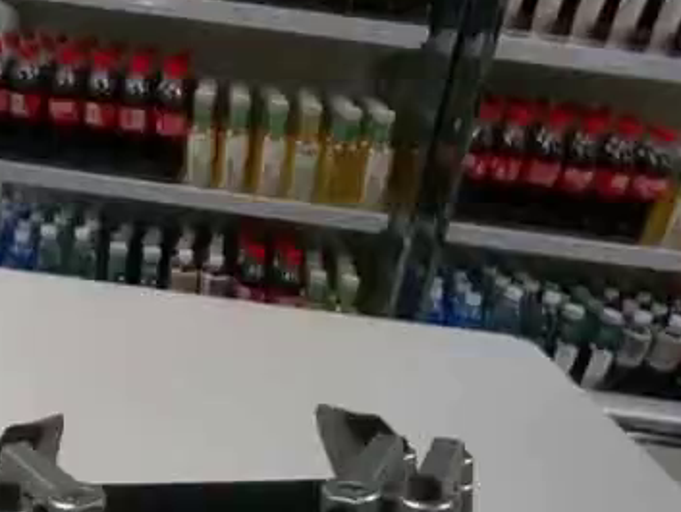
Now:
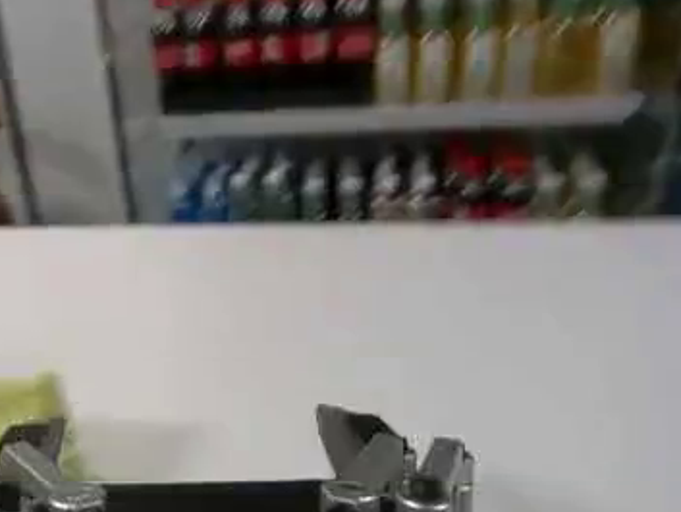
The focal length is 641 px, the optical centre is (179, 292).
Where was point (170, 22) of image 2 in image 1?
[1, 68]
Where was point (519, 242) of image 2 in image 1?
[254, 317]
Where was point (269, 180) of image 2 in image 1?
[78, 236]
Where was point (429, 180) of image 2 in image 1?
[219, 259]
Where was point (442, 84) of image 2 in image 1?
[240, 175]
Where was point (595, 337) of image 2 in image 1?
[287, 399]
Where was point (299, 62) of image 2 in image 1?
[117, 132]
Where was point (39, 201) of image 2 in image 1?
out of view
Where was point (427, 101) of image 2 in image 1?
[225, 188]
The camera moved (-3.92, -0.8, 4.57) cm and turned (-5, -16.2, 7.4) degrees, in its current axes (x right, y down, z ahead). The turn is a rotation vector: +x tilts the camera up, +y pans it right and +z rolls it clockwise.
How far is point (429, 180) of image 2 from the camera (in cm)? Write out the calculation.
Same point in image 1: (219, 259)
Lens distortion: small
Without the rotation = (219, 259) rotated by (5, 16.2, -7.4) degrees = (401, 181)
Shift in x = 401 - 429 = -28 px
Pixels from centre = 401 - 179 = 222 px
Depth = (focal length × move right - pixels from centre × move ahead) / shift = (641 × (-3.92) - 222 × 4.57) / (-28) = (-2512.72 - 1014.54) / (-28) = -3527.26 / (-28) = 126.0 cm
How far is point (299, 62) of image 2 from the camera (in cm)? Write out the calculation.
Same point in image 1: (117, 132)
Lens distortion: small
Without the rotation = (117, 132) rotated by (5, 16.2, -7.4) degrees = (275, 67)
Shift in x = 275 - 299 = -24 px
Pixels from centre = 275 - 179 = 96 px
Depth = (focal length × move right - pixels from centre × move ahead) / shift = (641 × (-3.92) - 96 × 4.57) / (-24) = (-2512.72 - 438.72) / (-24) = -2951.44 / (-24) = 123.0 cm
